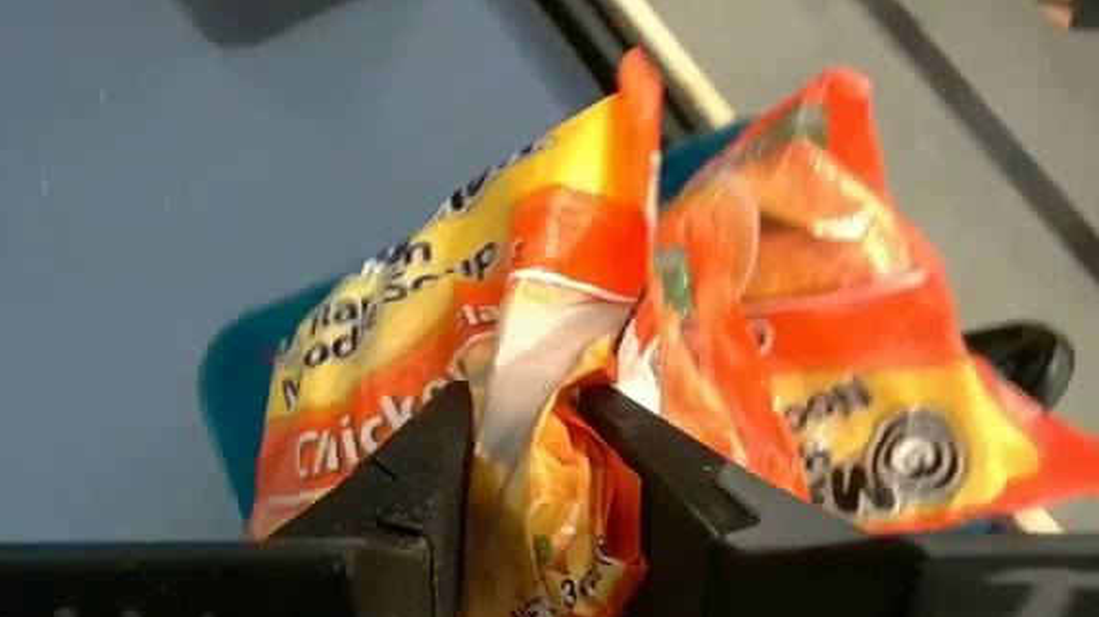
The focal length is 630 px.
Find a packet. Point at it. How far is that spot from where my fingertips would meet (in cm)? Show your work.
Where the fingertips would meet: at (540, 413), depth ~ 10.9 cm
Packet: at (934, 448), depth ~ 11.1 cm
Ahead = object depth - fingertip depth = 11.1 - 10.9 = 0.2 cm
Right of the fingertips ~ 7.1 cm
Down from the fingertips ~ 0.7 cm
Total distance = sqrt(ahead**2 + right**2 + down**2) = sqrt(0.2**2 + 7.1**2 + 0.7**2) = 7.1 cm
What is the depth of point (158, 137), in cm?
25.7
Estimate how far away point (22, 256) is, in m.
0.240
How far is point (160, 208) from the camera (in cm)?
24.8
